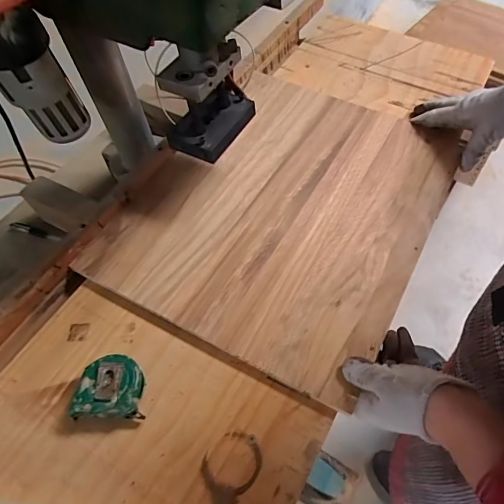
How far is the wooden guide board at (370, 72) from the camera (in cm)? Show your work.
Endpoints: (303, 39), (479, 88)
Actual size: about 30.6 cm
Apparent size = sqrt((479 - 303)^2 + (88 - 39)^2) = 183 px
Focal length: about 410 px
Depth = focal length * actual size / apparent size = 410 * 30.6 / 183 = 68.6 cm
